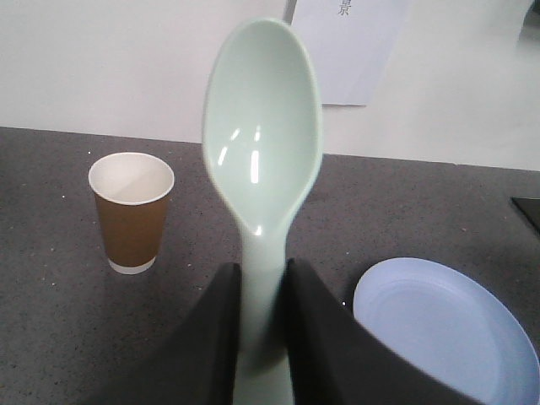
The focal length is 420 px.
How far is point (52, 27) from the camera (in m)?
0.60
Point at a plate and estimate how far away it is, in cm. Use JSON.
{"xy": [447, 330], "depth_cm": 52.9}
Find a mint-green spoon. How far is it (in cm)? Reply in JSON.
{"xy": [263, 136], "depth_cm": 13.2}
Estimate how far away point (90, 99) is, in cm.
67.6
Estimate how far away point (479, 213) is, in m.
0.75
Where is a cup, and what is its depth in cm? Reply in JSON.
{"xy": [131, 212], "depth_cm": 42.8}
